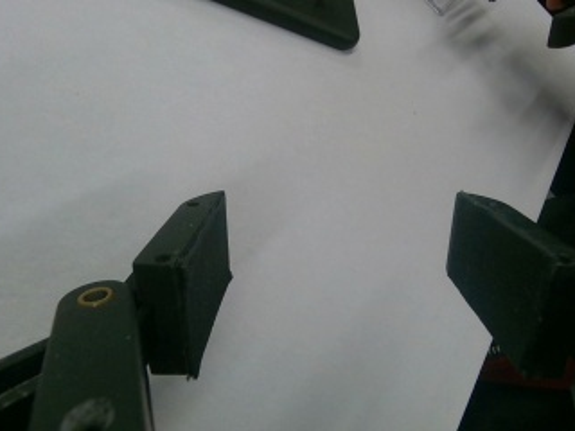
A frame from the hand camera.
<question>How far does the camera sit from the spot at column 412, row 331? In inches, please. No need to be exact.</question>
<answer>Estimated at 7 in.</answer>
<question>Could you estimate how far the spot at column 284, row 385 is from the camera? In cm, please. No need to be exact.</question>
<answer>The camera is 14 cm from the spot at column 284, row 385.</answer>
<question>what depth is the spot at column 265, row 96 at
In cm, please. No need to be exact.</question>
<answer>About 20 cm.</answer>
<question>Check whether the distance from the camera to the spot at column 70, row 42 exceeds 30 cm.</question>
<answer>No</answer>
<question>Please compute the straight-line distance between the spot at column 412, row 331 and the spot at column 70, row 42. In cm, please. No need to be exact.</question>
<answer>It's about 19 cm.</answer>
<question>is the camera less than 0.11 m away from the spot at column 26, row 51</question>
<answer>No</answer>
